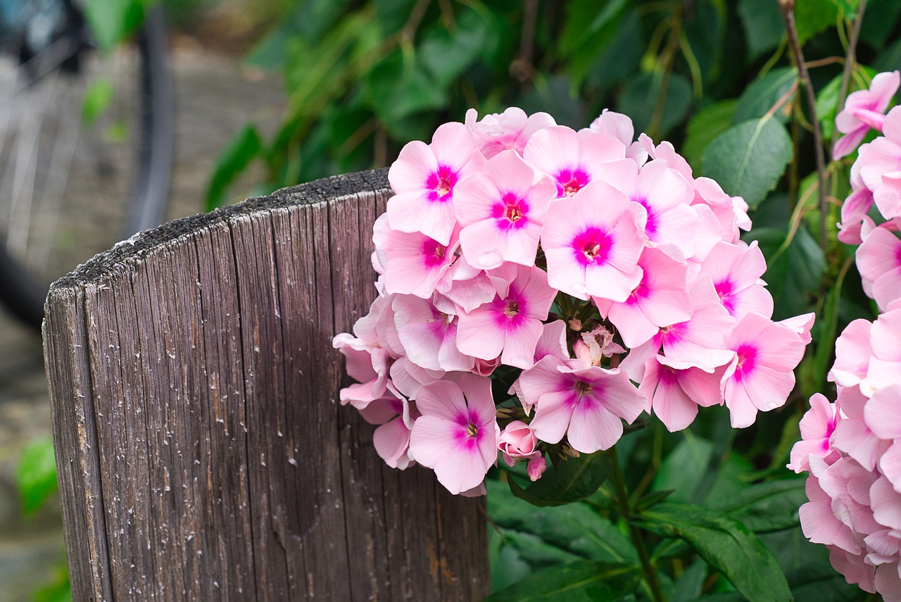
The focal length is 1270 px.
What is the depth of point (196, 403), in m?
0.35
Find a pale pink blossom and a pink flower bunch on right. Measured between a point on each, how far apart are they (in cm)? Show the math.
Pale pink blossom: pixel (579, 403), depth ≈ 32.1 cm
Pink flower bunch on right: pixel (557, 298), depth ≈ 33.3 cm
Difference in the image plane ≈ 2.7 cm
Depth difference = 33.3 − 32.1 = 1.2 cm
Straight-line distance = √(difference in the image plane² + depth difference²) = √(2.7² + 1.2²) = 3.0 cm
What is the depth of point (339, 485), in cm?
37.7
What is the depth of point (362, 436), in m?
0.38
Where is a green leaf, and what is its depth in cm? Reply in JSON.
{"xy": [560, 525], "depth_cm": 41.3}
